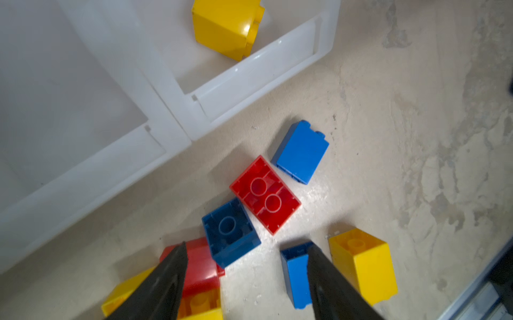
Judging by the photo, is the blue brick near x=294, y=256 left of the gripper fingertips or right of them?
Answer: Right.
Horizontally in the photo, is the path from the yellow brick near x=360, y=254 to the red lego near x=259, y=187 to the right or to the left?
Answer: Left.
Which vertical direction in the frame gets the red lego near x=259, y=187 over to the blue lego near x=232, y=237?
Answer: Down.
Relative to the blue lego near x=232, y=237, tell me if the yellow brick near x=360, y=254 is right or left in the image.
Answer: Right.
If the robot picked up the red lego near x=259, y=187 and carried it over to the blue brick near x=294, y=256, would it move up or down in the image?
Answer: Down.
